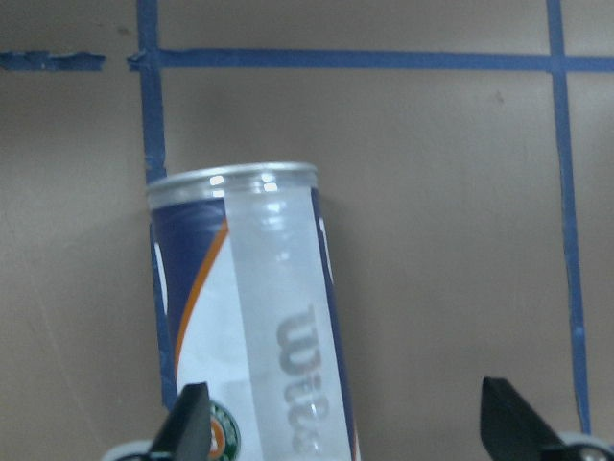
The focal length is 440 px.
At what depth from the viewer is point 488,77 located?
0.900ft

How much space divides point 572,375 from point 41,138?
34.0cm

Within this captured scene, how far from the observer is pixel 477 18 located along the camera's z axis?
10.77 inches

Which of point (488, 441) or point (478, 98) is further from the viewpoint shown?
point (478, 98)

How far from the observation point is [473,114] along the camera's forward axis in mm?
272

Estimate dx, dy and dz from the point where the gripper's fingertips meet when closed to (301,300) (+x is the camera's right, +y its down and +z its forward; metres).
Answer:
(-0.015, -0.030, 0.024)

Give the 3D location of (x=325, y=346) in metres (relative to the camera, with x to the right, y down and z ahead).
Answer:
(0.006, 0.051, 0.191)

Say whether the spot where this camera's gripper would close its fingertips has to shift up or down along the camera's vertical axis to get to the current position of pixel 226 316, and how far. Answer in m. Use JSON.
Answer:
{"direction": "up", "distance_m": 0.025}

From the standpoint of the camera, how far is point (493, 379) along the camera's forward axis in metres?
0.14

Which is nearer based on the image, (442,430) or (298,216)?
(298,216)

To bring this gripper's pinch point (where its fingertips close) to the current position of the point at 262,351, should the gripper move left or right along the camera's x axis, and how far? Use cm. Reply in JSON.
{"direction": "left", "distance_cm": 3.1}

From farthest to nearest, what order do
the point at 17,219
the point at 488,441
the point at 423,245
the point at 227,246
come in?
the point at 423,245, the point at 17,219, the point at 227,246, the point at 488,441

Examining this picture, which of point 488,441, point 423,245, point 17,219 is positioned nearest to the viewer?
point 488,441

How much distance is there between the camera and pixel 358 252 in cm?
25.7

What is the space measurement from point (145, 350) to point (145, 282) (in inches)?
1.40

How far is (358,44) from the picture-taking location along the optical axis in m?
0.26

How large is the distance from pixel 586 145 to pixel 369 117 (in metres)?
0.15

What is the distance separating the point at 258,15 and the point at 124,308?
0.18 metres

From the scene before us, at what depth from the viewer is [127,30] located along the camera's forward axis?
0.24 metres

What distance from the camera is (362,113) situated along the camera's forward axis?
0.26 metres

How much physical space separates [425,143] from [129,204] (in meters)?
0.17

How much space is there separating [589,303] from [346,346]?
162 millimetres

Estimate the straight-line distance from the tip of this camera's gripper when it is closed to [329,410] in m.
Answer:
0.03

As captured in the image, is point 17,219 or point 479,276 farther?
point 479,276

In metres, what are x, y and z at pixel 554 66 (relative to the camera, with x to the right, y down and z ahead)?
(0.155, -0.103, 0.282)

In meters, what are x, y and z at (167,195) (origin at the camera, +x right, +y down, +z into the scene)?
(-0.059, -0.013, 0.180)

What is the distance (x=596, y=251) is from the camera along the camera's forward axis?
286 millimetres
